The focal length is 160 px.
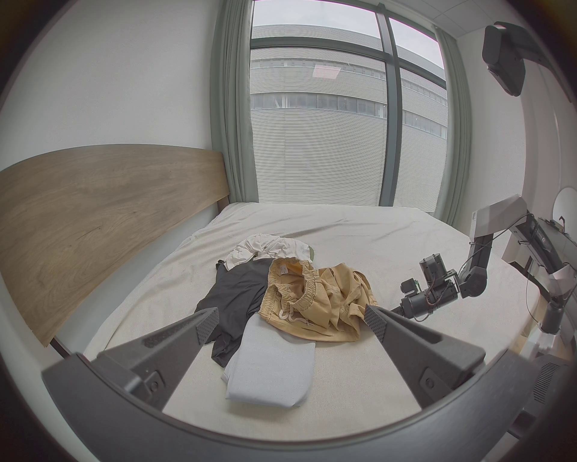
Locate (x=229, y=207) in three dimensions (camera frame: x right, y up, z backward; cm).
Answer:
(-49.3, 19.3, -123.1)

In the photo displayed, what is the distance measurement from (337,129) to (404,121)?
72.1 centimetres

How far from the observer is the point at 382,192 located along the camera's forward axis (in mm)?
1502

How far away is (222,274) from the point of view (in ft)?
1.544

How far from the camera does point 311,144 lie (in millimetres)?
1339

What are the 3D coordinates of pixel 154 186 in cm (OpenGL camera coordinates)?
(-56.6, 19.0, -51.1)

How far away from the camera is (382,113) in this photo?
119.6 centimetres

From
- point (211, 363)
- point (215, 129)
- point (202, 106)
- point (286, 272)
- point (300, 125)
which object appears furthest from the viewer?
point (300, 125)

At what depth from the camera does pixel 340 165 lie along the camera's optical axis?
1409 mm

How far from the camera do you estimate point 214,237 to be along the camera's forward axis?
29.04 inches

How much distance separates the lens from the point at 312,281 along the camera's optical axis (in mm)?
361

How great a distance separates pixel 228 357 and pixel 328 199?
4.924 ft

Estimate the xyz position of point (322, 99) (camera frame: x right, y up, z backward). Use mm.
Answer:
(315, 1235, -1169)

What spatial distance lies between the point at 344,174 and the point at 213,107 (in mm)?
1365

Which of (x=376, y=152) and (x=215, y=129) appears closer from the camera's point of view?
(x=215, y=129)

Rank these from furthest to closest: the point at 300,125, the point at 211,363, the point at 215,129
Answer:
the point at 300,125
the point at 215,129
the point at 211,363

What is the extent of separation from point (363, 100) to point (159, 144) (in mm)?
1717

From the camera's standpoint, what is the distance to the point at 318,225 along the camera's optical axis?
90.0 centimetres

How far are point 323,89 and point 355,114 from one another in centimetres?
39.0

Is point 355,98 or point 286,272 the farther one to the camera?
point 355,98

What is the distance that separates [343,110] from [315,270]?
1.560m

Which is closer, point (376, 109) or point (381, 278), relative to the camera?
point (381, 278)

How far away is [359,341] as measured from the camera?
29.4cm
